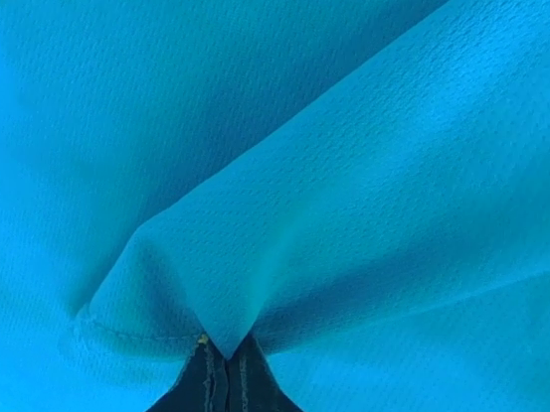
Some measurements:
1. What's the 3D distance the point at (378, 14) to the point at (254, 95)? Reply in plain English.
It comes to 0.027 metres.
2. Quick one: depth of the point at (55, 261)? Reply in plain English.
It's roughly 0.159 metres from the lens.
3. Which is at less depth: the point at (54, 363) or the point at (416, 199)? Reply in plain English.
The point at (416, 199) sits closer.
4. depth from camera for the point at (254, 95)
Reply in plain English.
It's about 0.128 metres away.
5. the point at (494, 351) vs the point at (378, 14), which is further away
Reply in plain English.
the point at (494, 351)
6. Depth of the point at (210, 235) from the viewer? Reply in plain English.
I'd estimate 0.133 metres.
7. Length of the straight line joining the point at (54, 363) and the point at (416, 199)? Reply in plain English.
Best guess: 0.117 metres.
